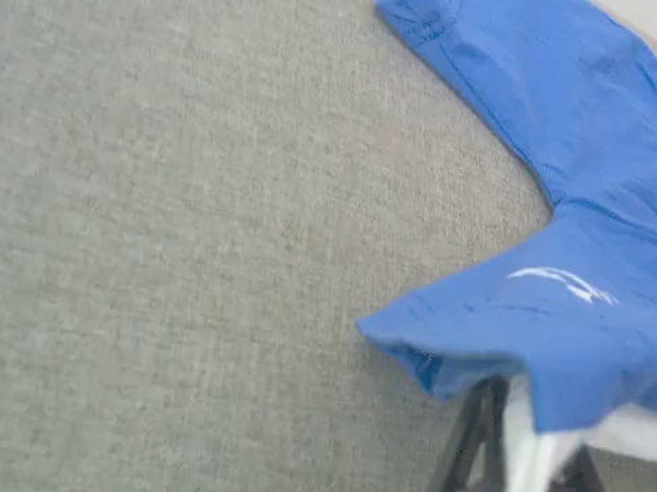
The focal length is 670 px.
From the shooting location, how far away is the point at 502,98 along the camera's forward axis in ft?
0.897

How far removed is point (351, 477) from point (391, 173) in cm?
10.3

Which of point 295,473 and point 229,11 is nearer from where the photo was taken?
point 295,473

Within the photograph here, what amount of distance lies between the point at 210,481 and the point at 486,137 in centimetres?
16.3

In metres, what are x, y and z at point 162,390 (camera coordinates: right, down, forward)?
(-0.038, 0.035, 0.177)

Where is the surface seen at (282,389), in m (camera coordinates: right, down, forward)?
(-0.012, 0.038, 0.186)

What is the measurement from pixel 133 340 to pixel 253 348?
0.091ft

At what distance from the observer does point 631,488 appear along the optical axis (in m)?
0.210

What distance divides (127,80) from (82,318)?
0.240ft

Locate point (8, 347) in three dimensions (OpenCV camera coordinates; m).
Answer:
(-0.068, 0.023, 0.171)

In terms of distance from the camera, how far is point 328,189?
0.222 meters

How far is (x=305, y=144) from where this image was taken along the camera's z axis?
0.744 feet

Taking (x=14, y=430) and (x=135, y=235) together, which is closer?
(x=14, y=430)

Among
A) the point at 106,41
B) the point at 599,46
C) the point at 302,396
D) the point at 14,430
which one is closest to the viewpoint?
the point at 14,430

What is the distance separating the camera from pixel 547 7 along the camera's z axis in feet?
1.053

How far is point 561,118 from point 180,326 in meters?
0.184

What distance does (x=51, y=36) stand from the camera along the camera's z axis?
0.705 feet

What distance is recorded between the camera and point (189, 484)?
6.69 inches

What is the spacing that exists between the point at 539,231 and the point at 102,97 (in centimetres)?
14.4

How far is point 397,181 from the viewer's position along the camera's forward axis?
0.769ft

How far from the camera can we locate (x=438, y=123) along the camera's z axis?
25.8 cm

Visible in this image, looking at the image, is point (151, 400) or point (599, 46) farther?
point (599, 46)

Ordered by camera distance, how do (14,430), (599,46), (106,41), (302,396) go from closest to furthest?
1. (14,430)
2. (302,396)
3. (106,41)
4. (599,46)
